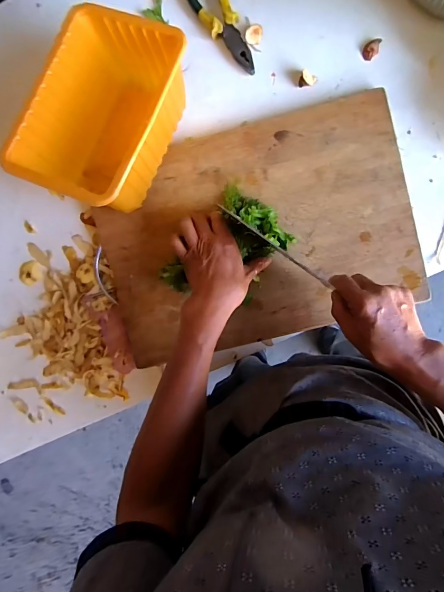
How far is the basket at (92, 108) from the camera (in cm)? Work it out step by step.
Edges: (143, 17), (64, 195)
True size ≈ 27.8 cm
Apparent size = √((143 − 64)² + (195 − 17)²) = 195 px
Focal length ≈ 350 px
Distance from the camera = focal length × true size / apparent size = 350 × 27.8 / 195 = 49.9 cm
